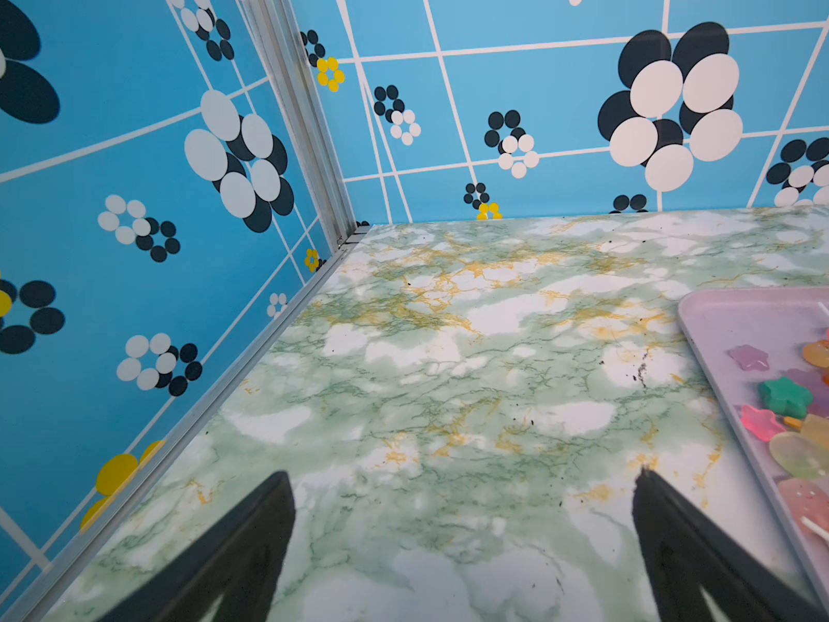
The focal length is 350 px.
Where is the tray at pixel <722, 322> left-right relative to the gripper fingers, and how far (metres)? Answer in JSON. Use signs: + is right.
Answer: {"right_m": 0.210}
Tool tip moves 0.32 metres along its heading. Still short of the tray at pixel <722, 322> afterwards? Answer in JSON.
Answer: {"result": false}
